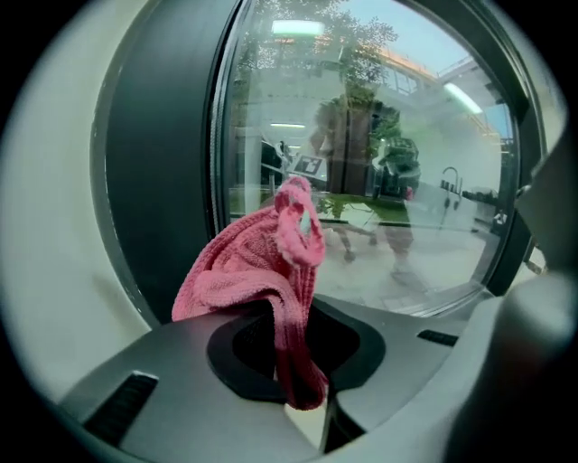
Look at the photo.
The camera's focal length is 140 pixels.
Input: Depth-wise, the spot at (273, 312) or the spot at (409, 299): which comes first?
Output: spot at (273, 312)
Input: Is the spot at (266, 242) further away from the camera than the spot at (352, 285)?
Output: no
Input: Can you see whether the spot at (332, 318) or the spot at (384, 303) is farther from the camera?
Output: spot at (384, 303)
